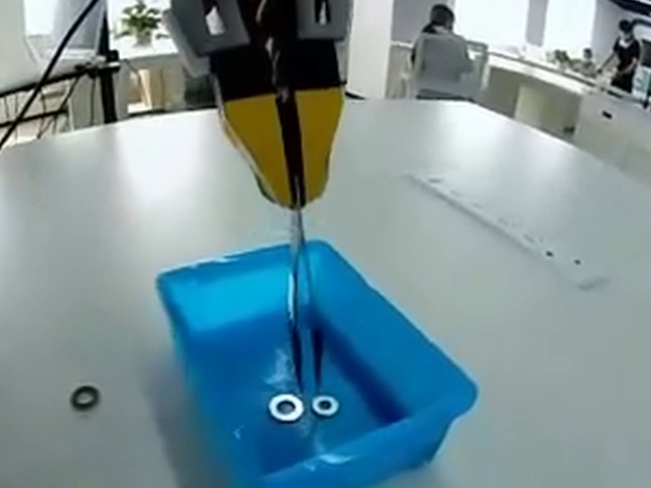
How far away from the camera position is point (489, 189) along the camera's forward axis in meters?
0.613

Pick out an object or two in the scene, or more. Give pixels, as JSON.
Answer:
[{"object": "tweezers", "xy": [298, 293]}]

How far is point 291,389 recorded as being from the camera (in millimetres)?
267

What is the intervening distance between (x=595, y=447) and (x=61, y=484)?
1.047 feet

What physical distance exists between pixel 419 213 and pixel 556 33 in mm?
6200

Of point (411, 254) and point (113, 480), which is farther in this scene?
point (411, 254)

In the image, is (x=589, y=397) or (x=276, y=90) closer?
(x=276, y=90)

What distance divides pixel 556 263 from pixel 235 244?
1.079ft

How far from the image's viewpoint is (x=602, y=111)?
221.7 cm

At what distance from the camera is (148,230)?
434 millimetres

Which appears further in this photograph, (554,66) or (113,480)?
(554,66)

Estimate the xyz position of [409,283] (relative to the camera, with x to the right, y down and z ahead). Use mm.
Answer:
(71, 32, 386)

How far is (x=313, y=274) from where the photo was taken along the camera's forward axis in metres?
0.330

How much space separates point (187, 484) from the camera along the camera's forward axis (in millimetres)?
202

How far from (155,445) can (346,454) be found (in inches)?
4.52

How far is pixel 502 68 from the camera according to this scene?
119.70 inches

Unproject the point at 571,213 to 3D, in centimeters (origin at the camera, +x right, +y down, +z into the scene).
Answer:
(34.5, -5.2, 58.0)

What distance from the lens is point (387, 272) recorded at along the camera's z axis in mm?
397
